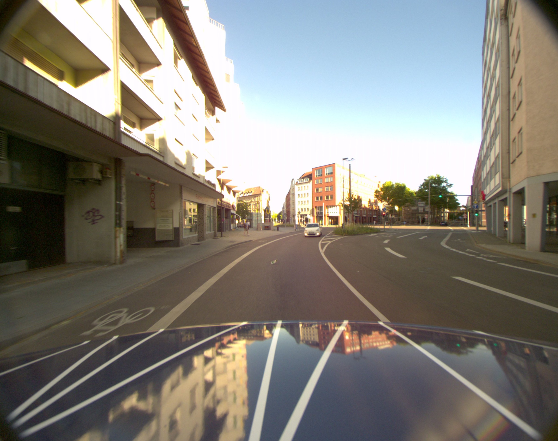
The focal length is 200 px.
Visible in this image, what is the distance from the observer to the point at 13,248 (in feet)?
17.3

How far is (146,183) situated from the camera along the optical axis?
35.7 ft

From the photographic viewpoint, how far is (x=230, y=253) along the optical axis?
11.1 m

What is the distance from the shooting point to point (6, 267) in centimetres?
514

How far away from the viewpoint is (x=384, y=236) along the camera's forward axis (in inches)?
860

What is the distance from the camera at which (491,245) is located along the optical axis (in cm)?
1304

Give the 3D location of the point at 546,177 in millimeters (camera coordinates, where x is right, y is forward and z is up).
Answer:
(12547, 9223, 2109)

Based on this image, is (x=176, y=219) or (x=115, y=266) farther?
(x=176, y=219)

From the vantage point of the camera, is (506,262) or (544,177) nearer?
(506,262)

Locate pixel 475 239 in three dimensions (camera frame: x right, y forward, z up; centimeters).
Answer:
(1727, 1729, -147)

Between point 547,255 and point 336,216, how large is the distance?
6527cm

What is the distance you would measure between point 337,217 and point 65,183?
79411mm

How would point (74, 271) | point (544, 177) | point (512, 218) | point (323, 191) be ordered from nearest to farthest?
point (74, 271) → point (544, 177) → point (512, 218) → point (323, 191)

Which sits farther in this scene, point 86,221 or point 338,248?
point 338,248

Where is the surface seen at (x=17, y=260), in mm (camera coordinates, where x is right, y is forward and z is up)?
(-7184, 5360, -1036)

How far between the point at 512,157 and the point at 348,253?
1323 cm

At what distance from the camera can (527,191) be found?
392 inches

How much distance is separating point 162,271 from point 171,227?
638cm

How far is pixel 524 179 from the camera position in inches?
397

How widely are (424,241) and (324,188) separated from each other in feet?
190

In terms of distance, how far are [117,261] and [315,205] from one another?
71609 mm

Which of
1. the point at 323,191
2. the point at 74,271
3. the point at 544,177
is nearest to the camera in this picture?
the point at 74,271

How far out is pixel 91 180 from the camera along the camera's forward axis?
20.8ft
